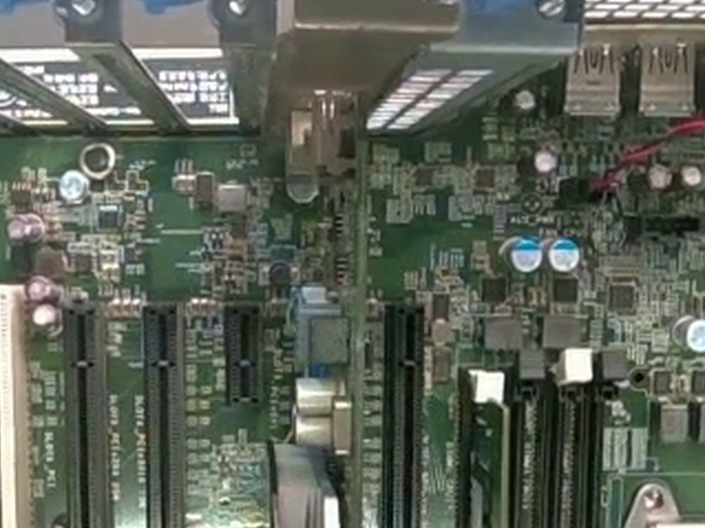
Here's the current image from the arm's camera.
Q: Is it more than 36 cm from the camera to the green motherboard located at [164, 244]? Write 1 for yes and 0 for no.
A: 0
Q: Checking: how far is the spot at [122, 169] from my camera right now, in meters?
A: 0.218 m
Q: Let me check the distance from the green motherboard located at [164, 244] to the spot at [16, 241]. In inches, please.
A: 1.5 in
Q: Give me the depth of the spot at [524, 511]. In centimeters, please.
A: 23.1 cm
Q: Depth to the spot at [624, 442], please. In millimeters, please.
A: 233 mm
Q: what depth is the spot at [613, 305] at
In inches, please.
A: 9.1 in
